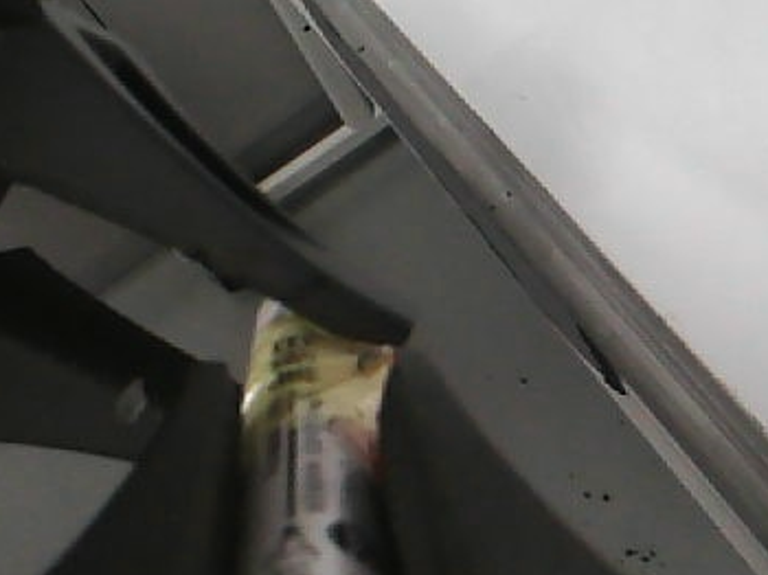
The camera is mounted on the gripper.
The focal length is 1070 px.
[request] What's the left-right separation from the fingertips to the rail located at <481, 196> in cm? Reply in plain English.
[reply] 5.3 cm right, approximately.
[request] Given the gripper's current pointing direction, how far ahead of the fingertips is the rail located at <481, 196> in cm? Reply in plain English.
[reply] 19.9 cm more.
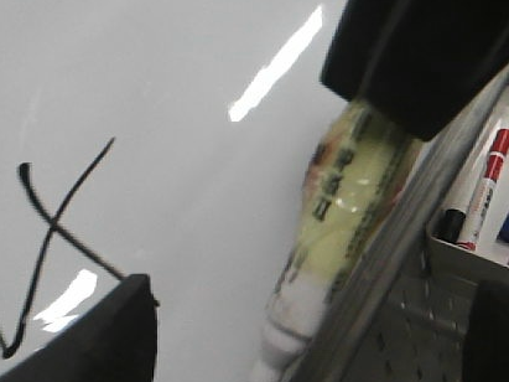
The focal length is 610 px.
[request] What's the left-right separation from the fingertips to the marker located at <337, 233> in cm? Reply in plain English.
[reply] 0.7 cm right, approximately.
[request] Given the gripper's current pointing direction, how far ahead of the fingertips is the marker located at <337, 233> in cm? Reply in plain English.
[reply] 4.1 cm more.
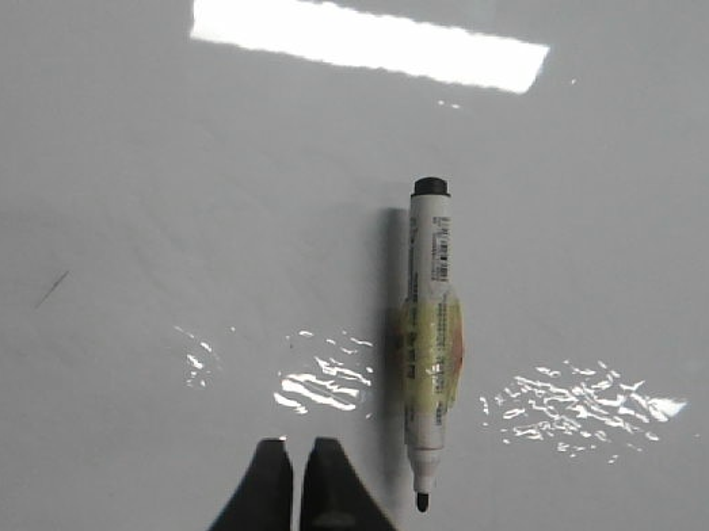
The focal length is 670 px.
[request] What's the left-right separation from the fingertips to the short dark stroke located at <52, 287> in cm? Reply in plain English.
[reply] 9.0 cm left, approximately.
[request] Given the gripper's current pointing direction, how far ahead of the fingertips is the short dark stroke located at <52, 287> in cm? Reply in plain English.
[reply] 13.9 cm more.
